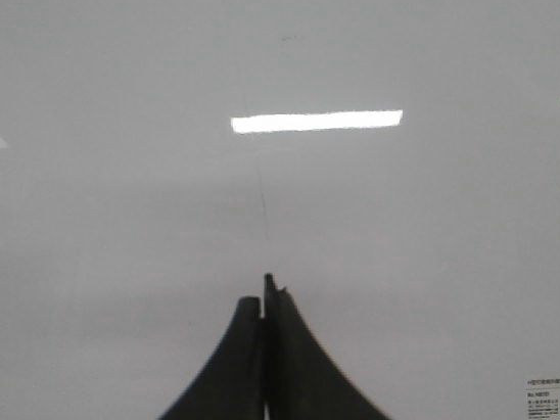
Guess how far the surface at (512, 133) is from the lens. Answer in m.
0.297 metres

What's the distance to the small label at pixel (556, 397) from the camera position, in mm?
310 millimetres

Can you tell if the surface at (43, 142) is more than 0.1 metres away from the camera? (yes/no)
Yes

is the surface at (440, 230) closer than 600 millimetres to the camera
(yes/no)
Yes

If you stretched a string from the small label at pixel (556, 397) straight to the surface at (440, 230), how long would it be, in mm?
120 millimetres

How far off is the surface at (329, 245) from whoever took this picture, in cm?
30.1 centimetres

